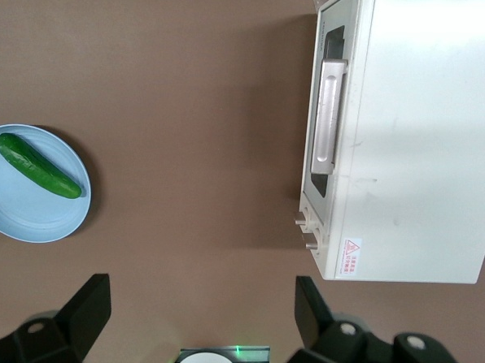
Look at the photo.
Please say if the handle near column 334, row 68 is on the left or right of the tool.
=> right
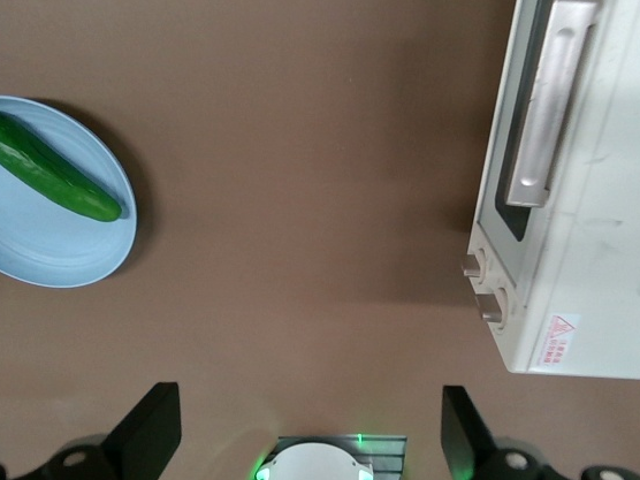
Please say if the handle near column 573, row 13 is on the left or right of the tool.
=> right
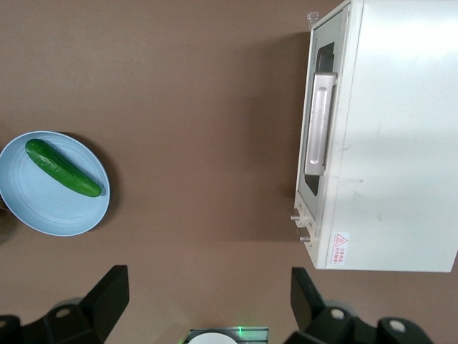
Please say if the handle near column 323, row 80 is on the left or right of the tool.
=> right
